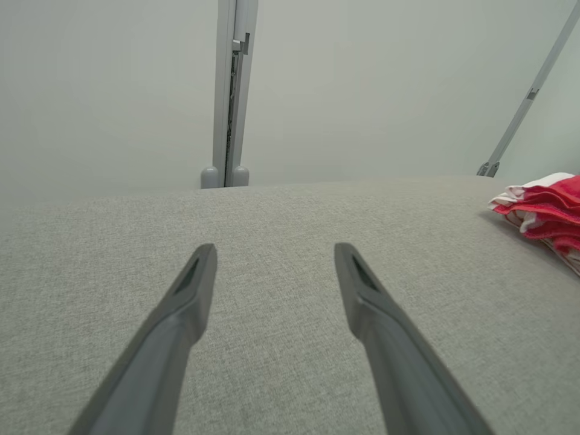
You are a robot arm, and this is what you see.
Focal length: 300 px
Point (14, 149) is at a depth of 49 cm.
Point (3, 92) lies at roughly 44 cm from the camera.
Between point (546, 293) and point (17, 283), the object deeper in the scene is point (546, 293).
How much farther point (576, 167) is than point (339, 219) from the camera: 72 cm.
The z-distance from the camera to point (556, 393) is 18 cm.
